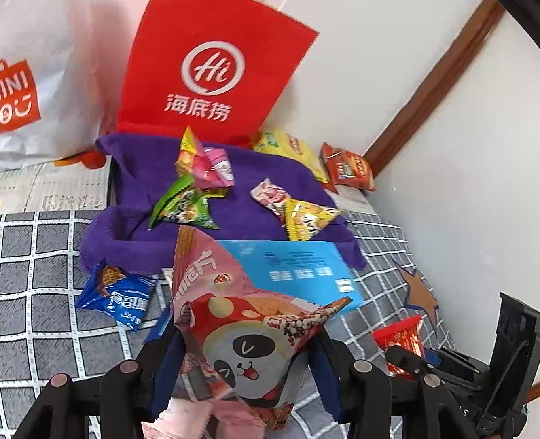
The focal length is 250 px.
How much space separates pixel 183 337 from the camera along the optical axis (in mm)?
94

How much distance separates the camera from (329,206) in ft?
1.32

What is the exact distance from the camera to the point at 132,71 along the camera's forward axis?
0.793 ft

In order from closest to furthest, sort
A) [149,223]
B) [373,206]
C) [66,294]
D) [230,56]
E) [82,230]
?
1. [66,294]
2. [82,230]
3. [149,223]
4. [230,56]
5. [373,206]

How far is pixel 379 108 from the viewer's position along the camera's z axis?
601mm

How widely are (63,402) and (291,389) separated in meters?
0.09

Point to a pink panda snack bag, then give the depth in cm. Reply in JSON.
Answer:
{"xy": [249, 338], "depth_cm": 8.2}

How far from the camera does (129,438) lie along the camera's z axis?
0.03 metres

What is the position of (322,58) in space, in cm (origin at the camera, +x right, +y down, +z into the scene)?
(11.5, -33.9, 43.3)

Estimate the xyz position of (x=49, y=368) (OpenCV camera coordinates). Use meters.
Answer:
(-0.164, 0.105, 0.103)

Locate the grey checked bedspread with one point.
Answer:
(7, 281)

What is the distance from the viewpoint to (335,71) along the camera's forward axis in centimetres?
46.9

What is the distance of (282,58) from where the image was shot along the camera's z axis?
30.5 cm

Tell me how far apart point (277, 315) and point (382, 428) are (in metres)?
0.06

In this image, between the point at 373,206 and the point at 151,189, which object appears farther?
the point at 373,206

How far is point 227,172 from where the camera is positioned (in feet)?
0.95

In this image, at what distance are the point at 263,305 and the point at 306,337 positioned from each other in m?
0.02

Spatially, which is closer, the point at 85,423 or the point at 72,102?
the point at 85,423

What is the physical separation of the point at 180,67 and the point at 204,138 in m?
0.13
